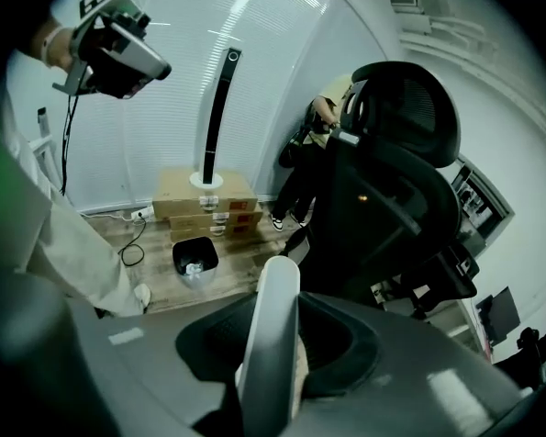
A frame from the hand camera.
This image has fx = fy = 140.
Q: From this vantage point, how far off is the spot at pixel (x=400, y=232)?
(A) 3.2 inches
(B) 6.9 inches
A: B
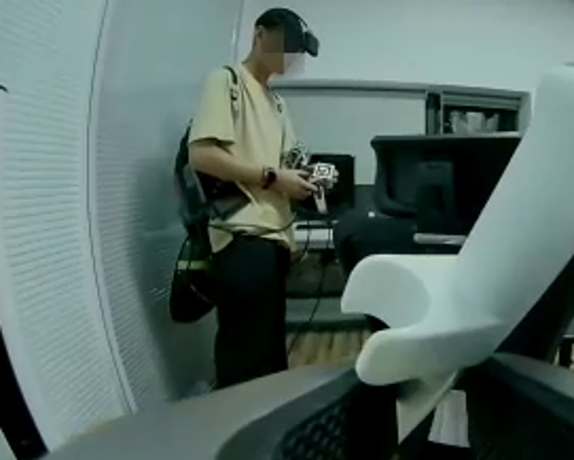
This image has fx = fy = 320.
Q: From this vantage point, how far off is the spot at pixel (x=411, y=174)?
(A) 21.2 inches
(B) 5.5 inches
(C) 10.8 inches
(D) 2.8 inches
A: A
